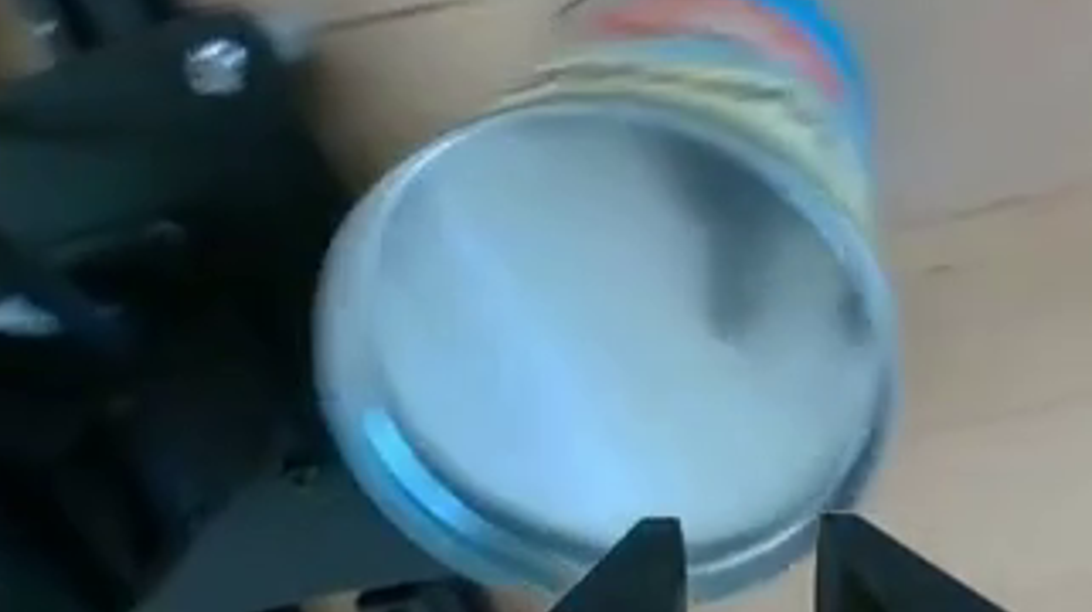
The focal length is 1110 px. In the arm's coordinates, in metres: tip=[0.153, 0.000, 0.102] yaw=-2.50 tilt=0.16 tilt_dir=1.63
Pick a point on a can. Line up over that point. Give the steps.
Can: at (552, 365)
Where the gripper would land: (739, 431)
Offset right in the picture ≈ -0.022 m
Offset up in the picture ≈ 0.007 m
Picture right, in the arm's axes = (cos(yaw), sin(yaw)) = (cos(-2.50), sin(-2.50)) = (-0.801, -0.598)
Picture up, in the arm's axes = (-sin(yaw), cos(yaw)) = (0.598, -0.801)
Move = offset right * picture right + offset up * picture up = -0.022 * (-0.801, -0.598) + 0.007 * (0.598, -0.801) = (0.022, 0.008) m
New position = tip + move = (0.153, 0.000) + (0.022, 0.008) = (0.175, 0.008) m
Distance to move = sqrt(0.022^2 + 0.008^2) = 0.023 m
Lined up before moving (within 0.02 m)? 0.023 >= 0.02, so no
